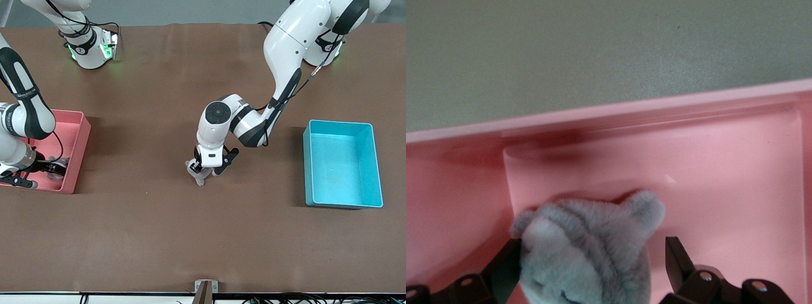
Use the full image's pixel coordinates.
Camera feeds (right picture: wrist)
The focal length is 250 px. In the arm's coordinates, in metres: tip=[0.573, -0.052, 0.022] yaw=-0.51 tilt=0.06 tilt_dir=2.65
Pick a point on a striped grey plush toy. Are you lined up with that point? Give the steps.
Striped grey plush toy: at (586, 250)
Spot straight below the gripper: (594, 242)
Error right in the image ≈ -0.003 m
Error up in the image ≈ 0.003 m
Image right, in the arm's axes = (cos(yaw), sin(yaw)) = (cos(-0.51), sin(-0.51)) = (0.873, -0.488)
Image up, in the arm's axes = (-sin(yaw), cos(yaw)) = (0.488, 0.873)
Move = error right × image right + error up × image up = -0.003 × (0.873, -0.488) + 0.003 × (0.488, 0.873) = (-0.001, 0.004) m
Target = tip + move = (0.573, -0.052) + (-0.001, 0.004) = (0.572, -0.048) m
Distance to move = √((-0.001)² + 0.004²) = 0.004 m
Lined up (within 0.02 m)? 0.004 < 0.02, so yes
